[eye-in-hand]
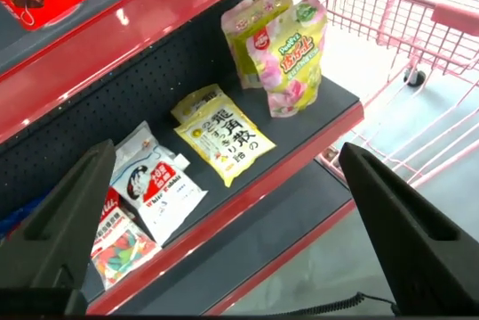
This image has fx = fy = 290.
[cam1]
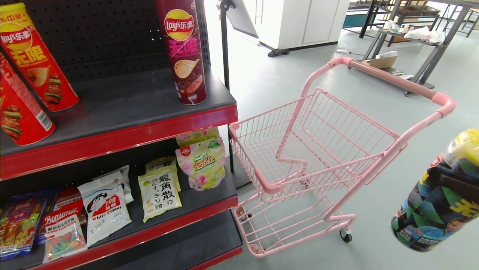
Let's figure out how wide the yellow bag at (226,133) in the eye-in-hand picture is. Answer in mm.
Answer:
130 mm
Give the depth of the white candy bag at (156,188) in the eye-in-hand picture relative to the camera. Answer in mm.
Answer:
588 mm
